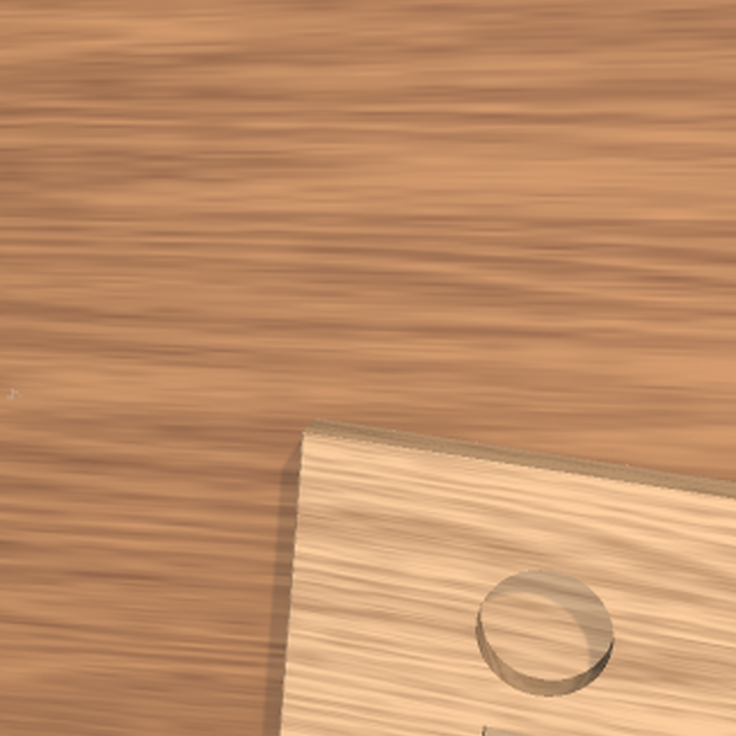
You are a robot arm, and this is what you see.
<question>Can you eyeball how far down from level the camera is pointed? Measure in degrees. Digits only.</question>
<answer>71</answer>
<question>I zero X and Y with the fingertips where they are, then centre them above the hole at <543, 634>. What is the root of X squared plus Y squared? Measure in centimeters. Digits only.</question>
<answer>1.2</answer>
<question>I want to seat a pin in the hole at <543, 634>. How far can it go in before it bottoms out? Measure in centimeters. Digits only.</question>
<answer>0.7</answer>
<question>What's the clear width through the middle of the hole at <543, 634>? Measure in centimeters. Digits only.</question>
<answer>2.7</answer>
